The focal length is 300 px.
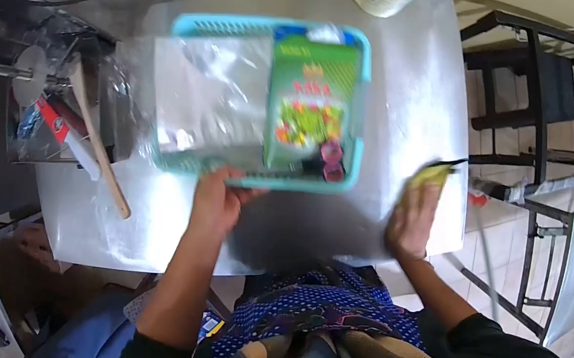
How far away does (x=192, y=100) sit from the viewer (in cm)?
40.9

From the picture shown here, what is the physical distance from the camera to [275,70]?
38.9cm

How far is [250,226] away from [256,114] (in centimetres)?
64.7

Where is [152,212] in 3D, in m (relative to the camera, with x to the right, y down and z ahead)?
(-0.272, 0.073, 0.562)

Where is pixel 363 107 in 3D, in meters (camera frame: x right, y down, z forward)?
(0.138, -0.129, 0.520)

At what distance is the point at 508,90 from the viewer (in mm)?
1224

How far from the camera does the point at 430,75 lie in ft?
1.700

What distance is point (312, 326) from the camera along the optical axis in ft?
0.750

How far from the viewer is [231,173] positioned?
16.21 inches

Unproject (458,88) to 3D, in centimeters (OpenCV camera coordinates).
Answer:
(35.2, -18.0, 52.2)

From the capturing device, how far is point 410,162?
0.539m

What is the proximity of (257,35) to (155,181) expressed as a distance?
0.343m

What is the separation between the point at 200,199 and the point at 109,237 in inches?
13.12

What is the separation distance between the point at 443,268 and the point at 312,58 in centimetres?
151.0

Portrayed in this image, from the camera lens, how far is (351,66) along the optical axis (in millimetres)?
380

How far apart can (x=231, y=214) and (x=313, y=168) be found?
0.132 metres

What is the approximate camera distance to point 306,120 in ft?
1.333

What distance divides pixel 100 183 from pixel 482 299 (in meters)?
1.883
